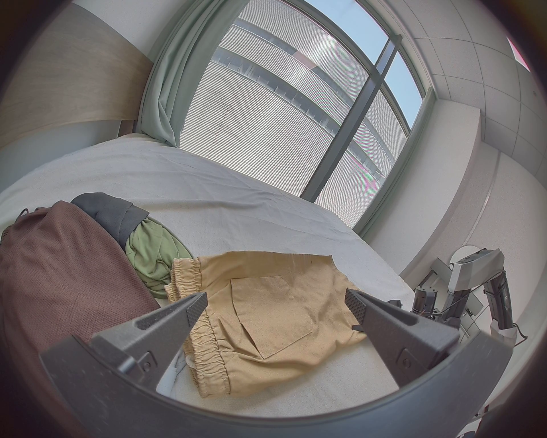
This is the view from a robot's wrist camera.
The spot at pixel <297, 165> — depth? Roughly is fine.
roughly 1.3 meters

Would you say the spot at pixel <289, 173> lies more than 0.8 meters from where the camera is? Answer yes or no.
yes

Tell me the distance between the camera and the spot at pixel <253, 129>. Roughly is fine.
roughly 1.0 meters

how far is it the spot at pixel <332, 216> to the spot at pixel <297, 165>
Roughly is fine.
roughly 0.6 meters

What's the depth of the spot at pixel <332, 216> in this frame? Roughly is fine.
roughly 1.4 meters

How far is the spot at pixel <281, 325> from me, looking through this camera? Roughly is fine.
roughly 0.2 meters

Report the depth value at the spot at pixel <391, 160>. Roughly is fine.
roughly 1.5 meters

